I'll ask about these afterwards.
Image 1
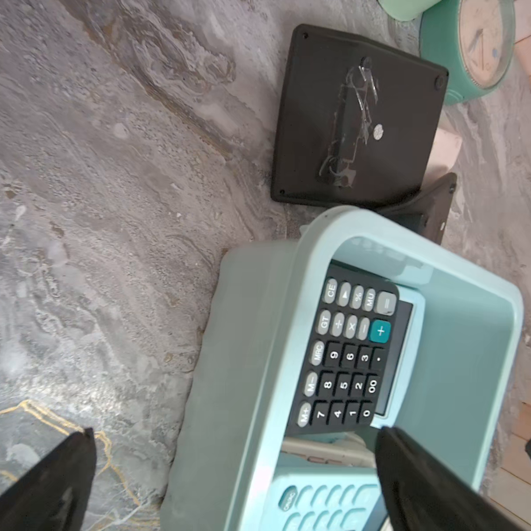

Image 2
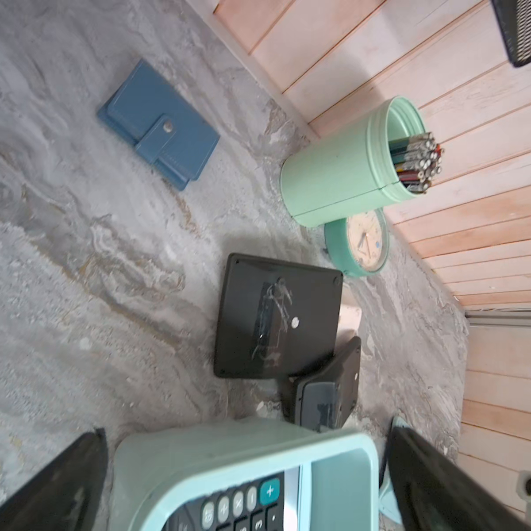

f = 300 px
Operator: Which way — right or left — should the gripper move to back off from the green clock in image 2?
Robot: left
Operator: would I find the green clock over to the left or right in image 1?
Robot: right
